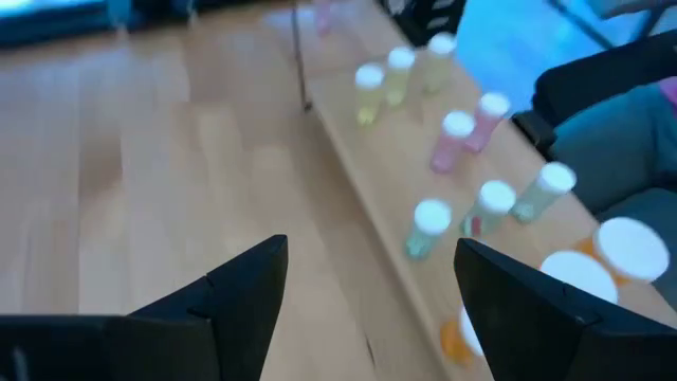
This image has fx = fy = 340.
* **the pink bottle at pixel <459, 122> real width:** 2.4 centimeters
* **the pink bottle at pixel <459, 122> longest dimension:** 6.6 centimeters
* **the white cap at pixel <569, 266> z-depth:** 22.8 centimeters
